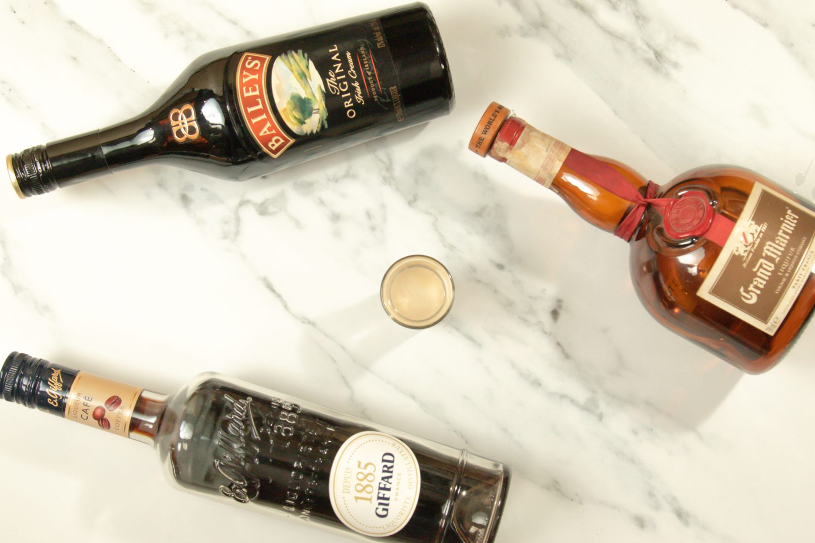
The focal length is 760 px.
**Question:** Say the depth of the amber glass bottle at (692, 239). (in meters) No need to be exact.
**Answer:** Roughly 0.46 m from the viewpoint.

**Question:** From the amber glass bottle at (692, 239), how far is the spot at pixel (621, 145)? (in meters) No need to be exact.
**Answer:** That's roughly 0.13 m.

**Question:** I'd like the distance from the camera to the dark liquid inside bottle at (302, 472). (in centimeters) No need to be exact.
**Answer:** Its depth is about 50 cm.

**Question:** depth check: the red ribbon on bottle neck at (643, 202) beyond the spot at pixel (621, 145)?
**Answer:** Nope

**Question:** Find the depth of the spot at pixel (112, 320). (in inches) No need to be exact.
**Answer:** Close to 23 in.

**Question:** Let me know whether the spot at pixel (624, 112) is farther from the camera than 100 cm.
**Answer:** Nope

